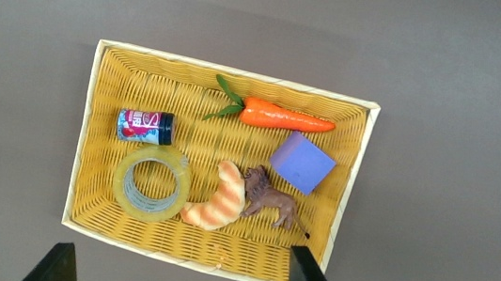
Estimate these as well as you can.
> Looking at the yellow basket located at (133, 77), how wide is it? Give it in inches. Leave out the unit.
15.0
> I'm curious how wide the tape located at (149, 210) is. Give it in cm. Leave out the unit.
11.1
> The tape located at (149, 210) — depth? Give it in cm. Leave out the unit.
54.0
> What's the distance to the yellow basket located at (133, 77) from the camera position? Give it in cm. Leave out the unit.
55.3
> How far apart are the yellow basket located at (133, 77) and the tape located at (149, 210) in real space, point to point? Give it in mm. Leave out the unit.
200
